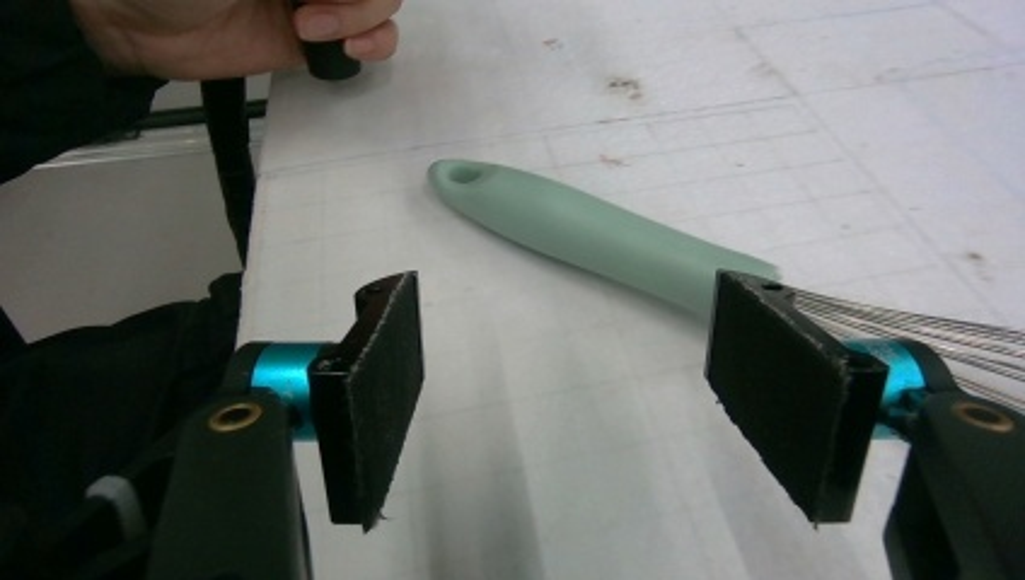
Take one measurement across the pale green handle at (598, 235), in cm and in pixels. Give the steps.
Actual span ~ 2.3 cm
Edges: (586, 268), (610, 205)
Apparent span = sqrt((610 - 586)**2 + (268 - 205)**2) = 67 px
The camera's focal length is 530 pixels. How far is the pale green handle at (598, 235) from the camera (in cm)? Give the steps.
Distance from the camera = focal length * actual span / apparent span = 530 * 2.3 / 67 = 18.2 cm
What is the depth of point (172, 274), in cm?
98.4
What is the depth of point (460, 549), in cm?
13.3
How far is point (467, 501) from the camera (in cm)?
13.9
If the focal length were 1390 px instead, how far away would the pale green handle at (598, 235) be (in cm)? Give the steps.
Distance from the camera = focal length * actual span / apparent span = 1390 * 2.3 / 67 = 47.7 cm
